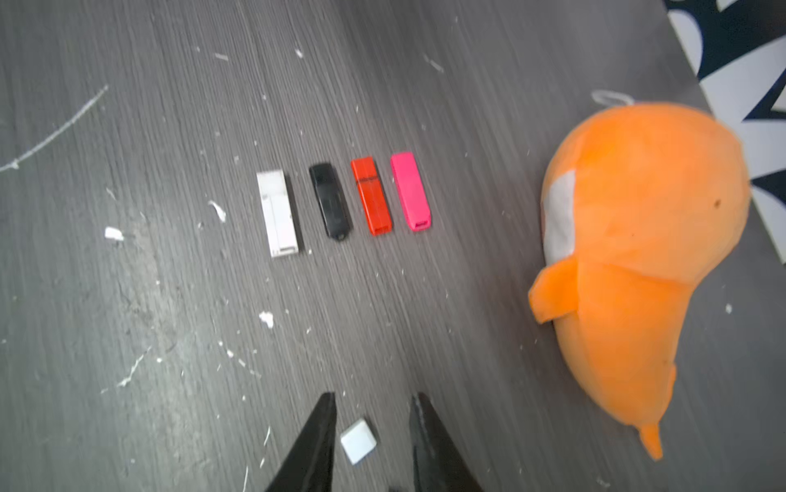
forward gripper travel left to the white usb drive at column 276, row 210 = 11.6cm
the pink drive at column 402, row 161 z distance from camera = 21.4cm
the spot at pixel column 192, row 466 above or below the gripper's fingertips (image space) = below
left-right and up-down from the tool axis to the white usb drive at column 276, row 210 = 7.1cm left / 2.5cm up
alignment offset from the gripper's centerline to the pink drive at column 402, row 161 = 1.7cm right / 4.9cm up
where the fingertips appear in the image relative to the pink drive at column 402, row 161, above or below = below
